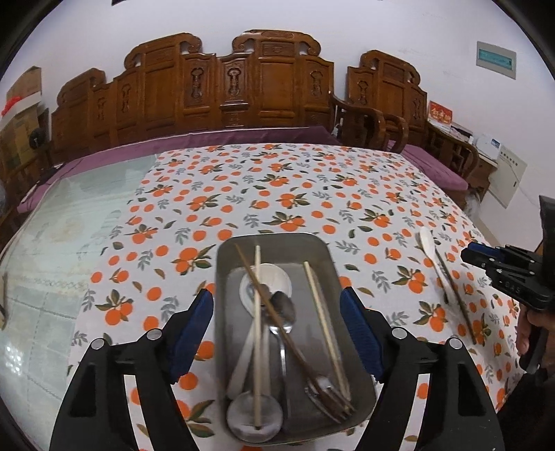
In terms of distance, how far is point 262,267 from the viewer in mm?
238

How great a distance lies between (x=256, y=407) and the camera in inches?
5.10

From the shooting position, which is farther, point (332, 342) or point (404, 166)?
point (404, 166)

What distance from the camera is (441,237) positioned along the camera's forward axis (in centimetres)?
34.4

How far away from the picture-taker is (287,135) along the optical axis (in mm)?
1010

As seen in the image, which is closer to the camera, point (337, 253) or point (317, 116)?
point (337, 253)

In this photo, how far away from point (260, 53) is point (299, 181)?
1051 mm

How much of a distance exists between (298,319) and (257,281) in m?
0.064

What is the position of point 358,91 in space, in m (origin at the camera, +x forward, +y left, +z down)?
(1.071, -0.526, -0.931)

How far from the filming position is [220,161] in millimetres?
506

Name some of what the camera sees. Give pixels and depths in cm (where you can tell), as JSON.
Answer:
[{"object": "carved wooden bench", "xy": [225, 87], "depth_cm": 97.8}, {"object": "dark chopstick", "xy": [459, 298]}, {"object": "metal tray", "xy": [274, 241], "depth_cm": 24.9}, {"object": "tablecloth", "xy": [277, 180], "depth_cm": 44.2}, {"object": "glass-topped table", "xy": [69, 215]}, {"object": "white spoon", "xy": [432, 255], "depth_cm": 29.9}]

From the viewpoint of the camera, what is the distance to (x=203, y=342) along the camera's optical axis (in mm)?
197

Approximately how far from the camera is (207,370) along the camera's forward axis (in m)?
0.175

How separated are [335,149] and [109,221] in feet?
2.088

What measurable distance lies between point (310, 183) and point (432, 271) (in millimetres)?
299

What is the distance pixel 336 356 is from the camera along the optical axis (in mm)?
192

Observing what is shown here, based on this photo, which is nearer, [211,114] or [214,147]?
[214,147]

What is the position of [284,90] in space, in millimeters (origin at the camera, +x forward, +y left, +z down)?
(1030, -43, -846)
